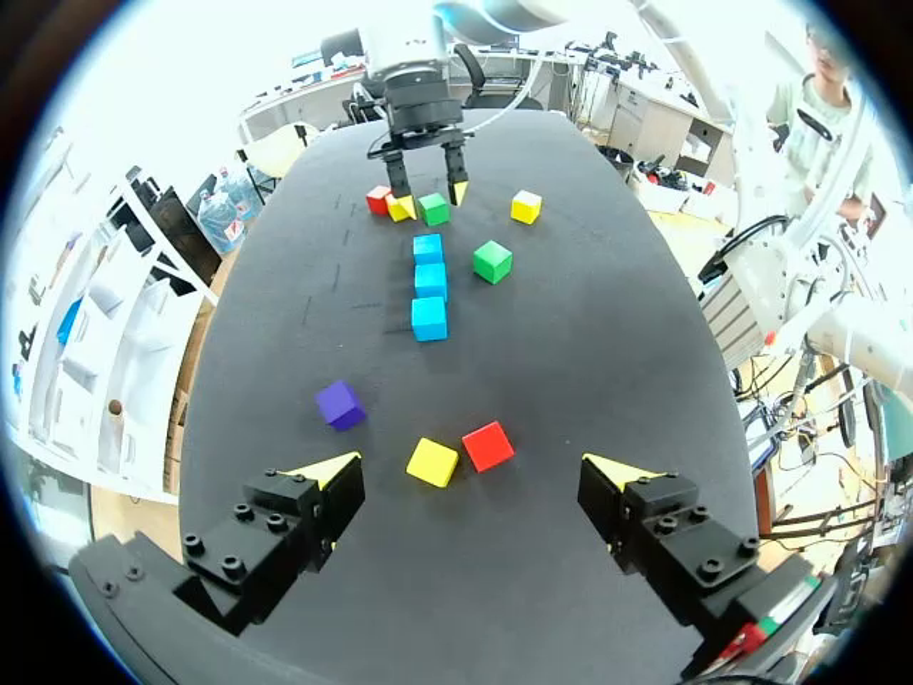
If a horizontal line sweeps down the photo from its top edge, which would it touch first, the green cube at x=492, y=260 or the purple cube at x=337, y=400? the green cube
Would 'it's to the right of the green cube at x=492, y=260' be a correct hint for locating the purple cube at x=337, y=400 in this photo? no
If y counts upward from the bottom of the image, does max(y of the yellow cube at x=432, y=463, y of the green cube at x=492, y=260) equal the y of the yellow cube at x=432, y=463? no
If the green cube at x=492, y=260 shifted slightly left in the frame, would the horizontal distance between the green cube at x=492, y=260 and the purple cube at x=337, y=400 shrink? yes
